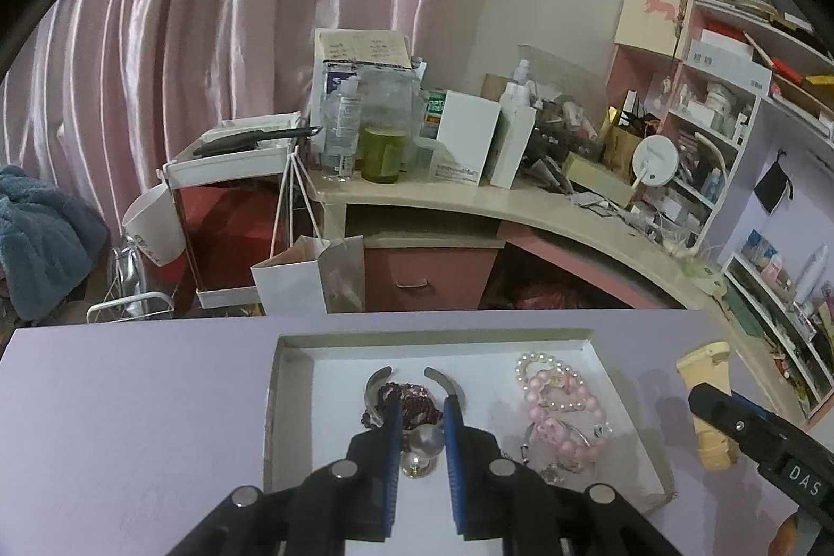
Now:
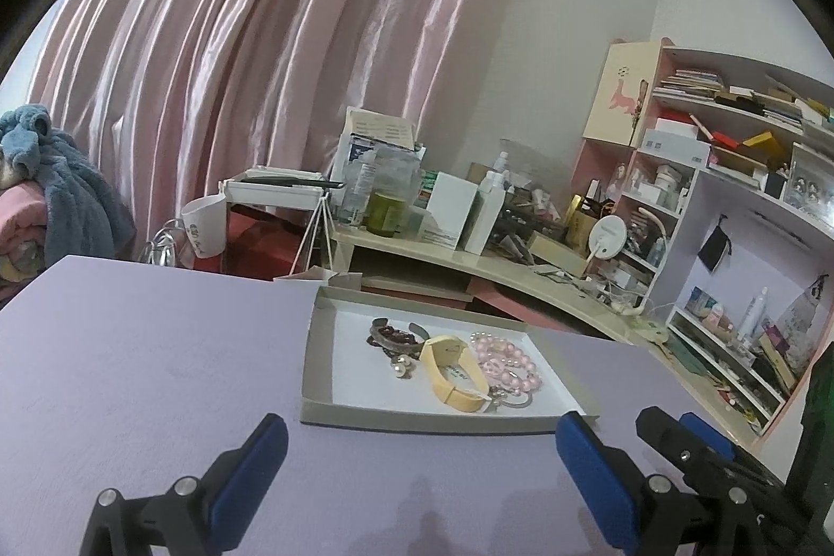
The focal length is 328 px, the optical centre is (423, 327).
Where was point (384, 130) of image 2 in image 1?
[368, 49]
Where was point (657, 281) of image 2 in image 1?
[714, 220]
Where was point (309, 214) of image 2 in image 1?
[278, 177]
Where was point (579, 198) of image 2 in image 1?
[615, 110]
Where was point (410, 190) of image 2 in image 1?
[412, 119]
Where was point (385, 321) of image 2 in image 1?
[387, 373]
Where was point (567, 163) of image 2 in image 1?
[599, 72]
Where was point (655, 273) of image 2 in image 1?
[711, 210]
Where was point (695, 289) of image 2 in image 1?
[753, 232]
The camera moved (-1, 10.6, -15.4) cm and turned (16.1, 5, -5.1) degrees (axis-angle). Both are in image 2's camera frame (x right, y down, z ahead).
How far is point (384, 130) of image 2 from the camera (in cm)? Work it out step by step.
Match in image 1: (368, 49)
Lens distortion: too large to triangulate
Depth by eye ≈ 75.4 cm
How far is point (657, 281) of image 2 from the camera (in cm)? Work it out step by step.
Match in image 1: (714, 220)
Lens distortion: too large to triangulate
Depth by eye ≈ 84.0 cm
